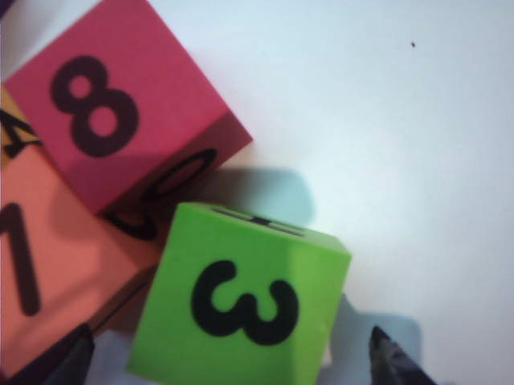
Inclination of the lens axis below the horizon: 82 deg
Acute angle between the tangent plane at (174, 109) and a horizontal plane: 1 deg
